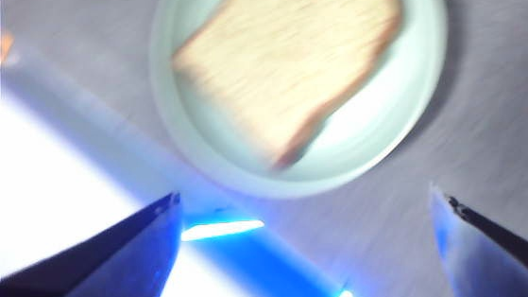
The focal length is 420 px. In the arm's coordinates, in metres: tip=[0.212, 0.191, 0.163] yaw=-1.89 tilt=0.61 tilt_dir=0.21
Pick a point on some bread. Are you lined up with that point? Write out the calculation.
Bread: at (298, 34)
Going straight down, the gripper lands at: (385, 194)
Offset right in the image ≈ -0.051 m
Offset up in the image ≈ 0.104 m
Image right, in the arm's axes = (cos(yaw), sin(yaw)) = (cos(-1.89), sin(-1.89)) = (-0.314, -0.949)
Image up, in the arm's axes = (-sin(yaw), cos(yaw)) = (0.949, -0.314)
Move = offset right × image right + offset up × image up = -0.051 × (-0.314, -0.949) + 0.104 × (0.949, -0.314) = (0.115, 0.016) m
Target = tip + move = (0.212, 0.191) + (0.115, 0.016) = (0.327, 0.207) m
Length of the move = √(0.115² + 0.016²) = 0.116 m
Lined up (within 0.02 m)? 0.116 ≥ 0.02, so no
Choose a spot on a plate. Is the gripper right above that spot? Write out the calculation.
Plate: at (372, 122)
Going straight down, the gripper lands at: (385, 194)
Offset right in the image ≈ -0.007 m
Offset up in the image ≈ 0.047 m
Image right, in the arm's axes = (cos(yaw), sin(yaw)) = (cos(-1.89), sin(-1.89)) = (-0.314, -0.949)
Image up, in the arm's axes = (-sin(yaw), cos(yaw)) = (0.949, -0.314)
Move = offset right × image right + offset up × image up = -0.007 × (-0.314, -0.949) + 0.047 × (0.949, -0.314) = (0.047, -0.008) m
Target = tip + move = (0.212, 0.191) + (0.047, -0.008) = (0.259, 0.183) m
Length of the move = √(0.047² + (-0.008)²) = 0.048 m
Lined up (within 0.02 m)? 0.048 ≥ 0.02, so no
